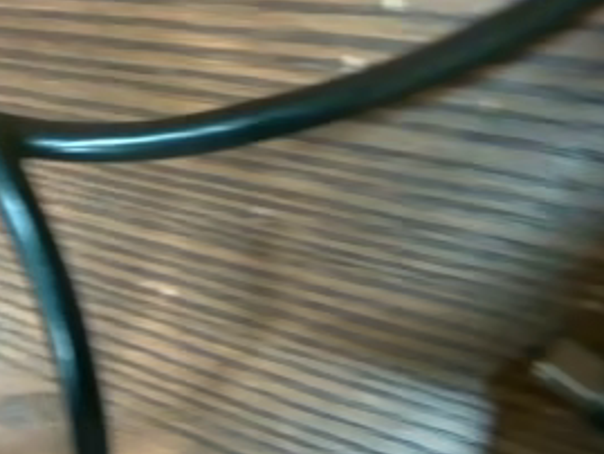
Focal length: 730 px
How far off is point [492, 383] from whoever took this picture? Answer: 0.106 meters.
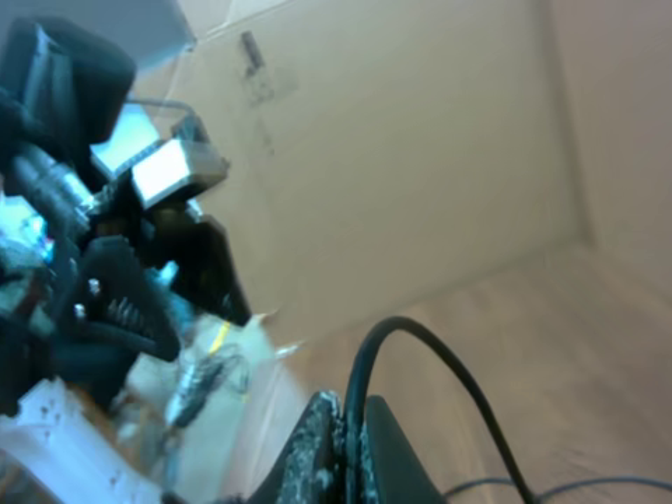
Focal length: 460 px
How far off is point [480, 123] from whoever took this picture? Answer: 0.897 meters.
